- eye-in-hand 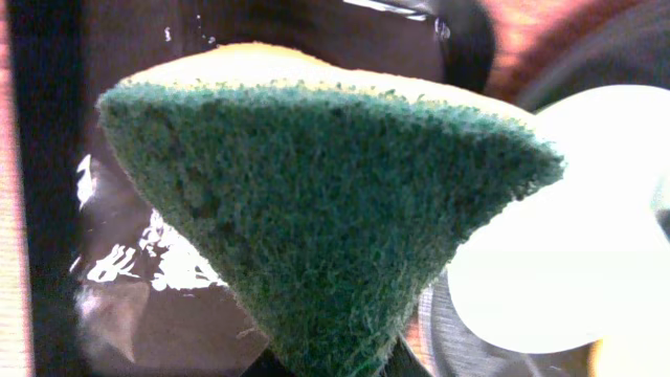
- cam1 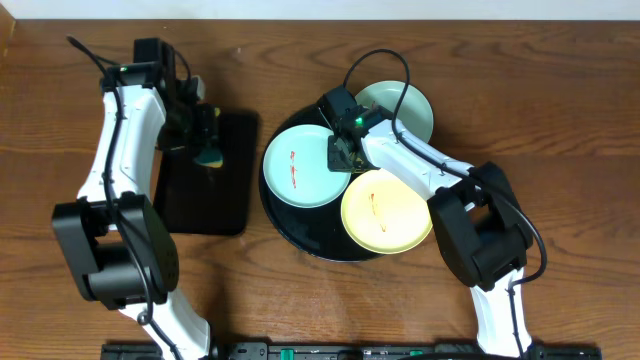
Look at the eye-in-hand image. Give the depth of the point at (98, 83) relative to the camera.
6.2 inches
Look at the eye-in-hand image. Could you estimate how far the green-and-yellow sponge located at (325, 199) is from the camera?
2.0 inches
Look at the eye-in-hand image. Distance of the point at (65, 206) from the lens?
6.7 inches
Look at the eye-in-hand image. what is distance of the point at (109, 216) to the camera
7.1 inches
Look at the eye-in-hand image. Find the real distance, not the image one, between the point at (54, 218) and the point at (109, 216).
1.0 inches
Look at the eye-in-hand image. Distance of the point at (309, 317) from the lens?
2.3 inches
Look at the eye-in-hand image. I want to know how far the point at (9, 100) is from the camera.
6.1 inches
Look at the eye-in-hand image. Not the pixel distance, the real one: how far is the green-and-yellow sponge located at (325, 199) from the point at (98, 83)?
6.4 inches
